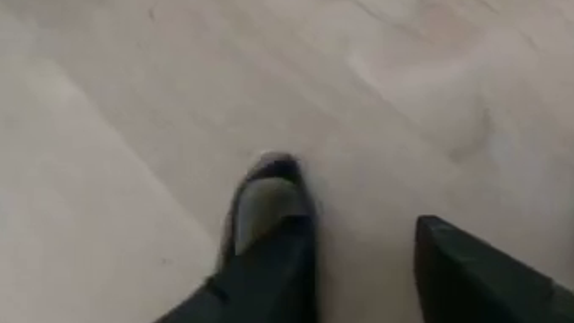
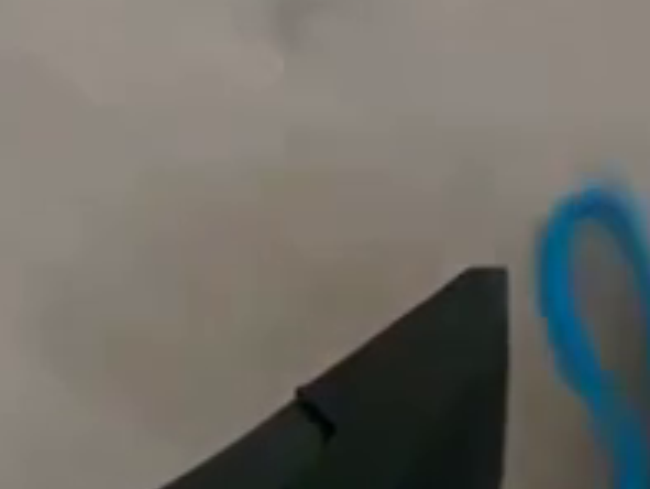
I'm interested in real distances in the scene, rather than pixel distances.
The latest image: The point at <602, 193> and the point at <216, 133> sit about 49 millimeters from each other.
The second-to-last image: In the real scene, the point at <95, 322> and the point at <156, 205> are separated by 27 millimeters, point to point.
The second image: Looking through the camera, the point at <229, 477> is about 68 millimeters away.
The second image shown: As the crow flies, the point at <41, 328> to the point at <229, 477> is 74 millimeters.
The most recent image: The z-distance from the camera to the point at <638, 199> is 135 millimeters.
